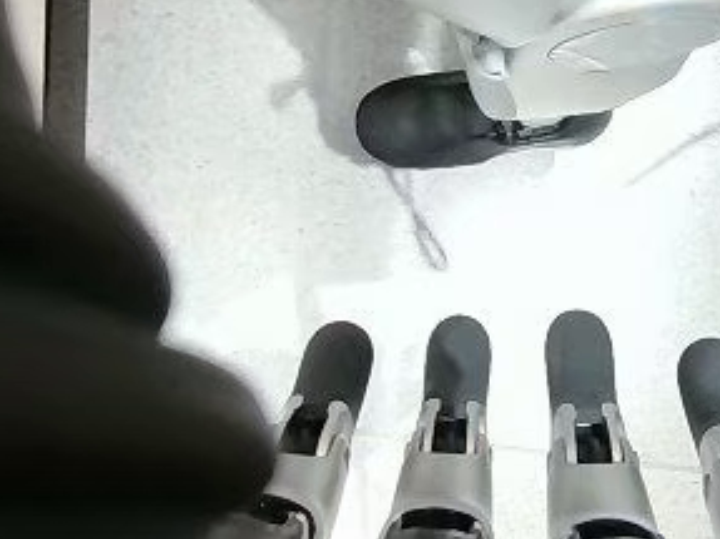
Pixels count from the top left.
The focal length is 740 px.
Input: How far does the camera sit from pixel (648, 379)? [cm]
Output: 52 cm.
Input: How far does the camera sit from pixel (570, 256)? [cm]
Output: 53 cm.
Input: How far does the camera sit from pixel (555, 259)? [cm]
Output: 53 cm.
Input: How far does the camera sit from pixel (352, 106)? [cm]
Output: 55 cm.
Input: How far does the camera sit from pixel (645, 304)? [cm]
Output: 52 cm.
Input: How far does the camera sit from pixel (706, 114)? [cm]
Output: 51 cm.
